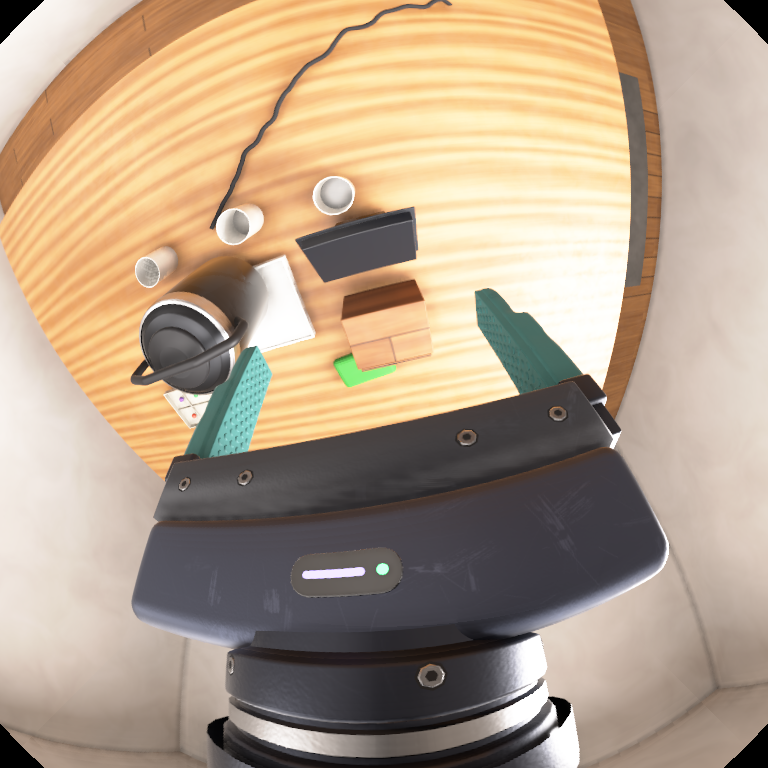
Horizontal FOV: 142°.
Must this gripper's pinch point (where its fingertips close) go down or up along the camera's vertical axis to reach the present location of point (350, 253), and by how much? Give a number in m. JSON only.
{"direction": "up", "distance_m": 0.156}

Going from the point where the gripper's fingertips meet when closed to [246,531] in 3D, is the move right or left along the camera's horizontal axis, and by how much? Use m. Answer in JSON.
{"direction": "left", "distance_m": 0.019}

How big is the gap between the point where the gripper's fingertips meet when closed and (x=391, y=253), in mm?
316

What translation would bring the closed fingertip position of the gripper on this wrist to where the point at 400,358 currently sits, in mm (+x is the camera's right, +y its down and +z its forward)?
(42, -26, 474)

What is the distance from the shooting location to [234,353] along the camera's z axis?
17.42 inches

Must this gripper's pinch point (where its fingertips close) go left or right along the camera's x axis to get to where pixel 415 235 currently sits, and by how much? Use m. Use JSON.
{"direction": "right", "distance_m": 0.055}

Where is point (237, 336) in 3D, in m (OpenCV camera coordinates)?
(-0.205, -0.066, 0.395)

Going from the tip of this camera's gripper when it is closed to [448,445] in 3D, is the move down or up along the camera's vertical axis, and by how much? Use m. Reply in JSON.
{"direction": "down", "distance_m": 0.037}

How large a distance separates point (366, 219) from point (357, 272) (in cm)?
10.2

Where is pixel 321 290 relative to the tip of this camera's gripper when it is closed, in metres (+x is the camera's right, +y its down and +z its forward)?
(-0.127, -0.178, 0.492)

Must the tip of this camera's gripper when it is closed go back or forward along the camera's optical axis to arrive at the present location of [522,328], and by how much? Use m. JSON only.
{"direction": "back", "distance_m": 0.045}

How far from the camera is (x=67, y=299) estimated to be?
0.540 m

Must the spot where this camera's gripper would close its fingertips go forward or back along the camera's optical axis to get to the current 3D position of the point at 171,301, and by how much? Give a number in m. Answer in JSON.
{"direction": "forward", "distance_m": 0.221}

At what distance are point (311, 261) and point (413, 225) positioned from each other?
0.148 meters

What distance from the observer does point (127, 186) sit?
1.365 feet

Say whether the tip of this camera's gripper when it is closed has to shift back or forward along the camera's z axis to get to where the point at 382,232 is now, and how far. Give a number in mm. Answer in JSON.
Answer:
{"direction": "forward", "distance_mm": 218}

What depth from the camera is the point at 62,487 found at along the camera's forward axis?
114.1 cm

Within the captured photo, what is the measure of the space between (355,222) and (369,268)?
0.093 m

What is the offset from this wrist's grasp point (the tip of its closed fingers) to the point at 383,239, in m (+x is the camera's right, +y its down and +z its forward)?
(0.008, -0.169, 0.234)

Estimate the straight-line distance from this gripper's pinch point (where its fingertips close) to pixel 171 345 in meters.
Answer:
0.389
